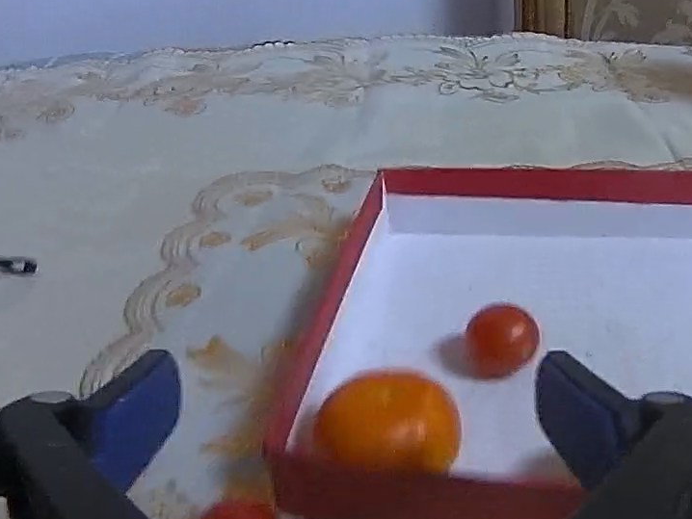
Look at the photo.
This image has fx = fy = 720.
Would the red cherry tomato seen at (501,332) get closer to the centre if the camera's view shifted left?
no
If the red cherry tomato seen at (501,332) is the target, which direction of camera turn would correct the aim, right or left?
right
